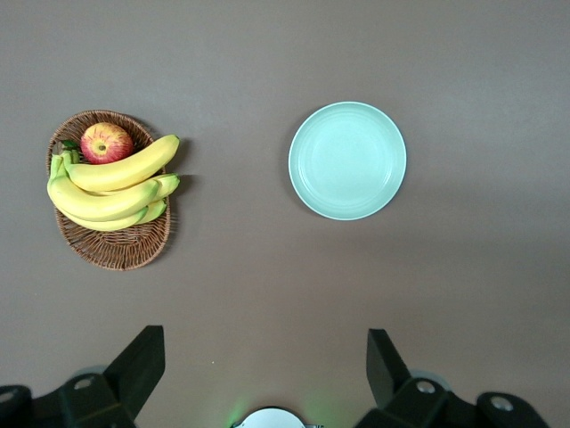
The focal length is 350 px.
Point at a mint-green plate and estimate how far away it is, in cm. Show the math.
Pixel: (347, 153)
Endpoints: (347, 102), (347, 219)
Apparent span = 219 − 102 = 117 px
Actual span ≈ 19.8 cm
Distance from the camera = focal length × actual span ÷ apparent span = 350 × 19.8 ÷ 117 = 59.2 cm
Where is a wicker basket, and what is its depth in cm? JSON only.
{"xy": [129, 249], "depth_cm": 63.7}
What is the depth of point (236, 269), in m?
0.654
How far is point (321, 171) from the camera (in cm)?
60.7
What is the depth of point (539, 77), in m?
0.571
